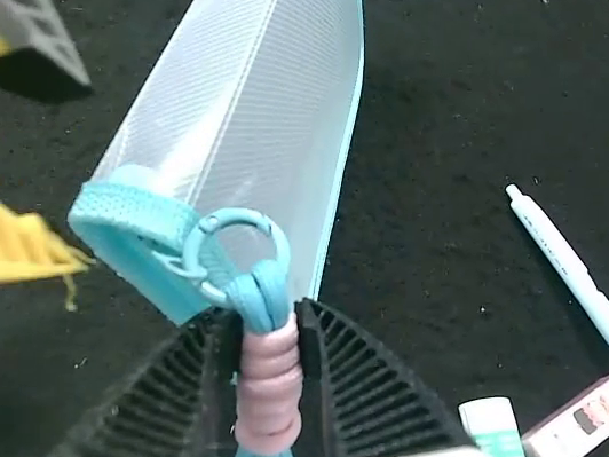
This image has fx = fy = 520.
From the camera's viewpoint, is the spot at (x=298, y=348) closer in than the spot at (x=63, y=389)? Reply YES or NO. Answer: YES
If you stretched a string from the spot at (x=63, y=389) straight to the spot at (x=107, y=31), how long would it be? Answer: 8.1 inches
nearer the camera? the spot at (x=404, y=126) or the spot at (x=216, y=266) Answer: The spot at (x=216, y=266)
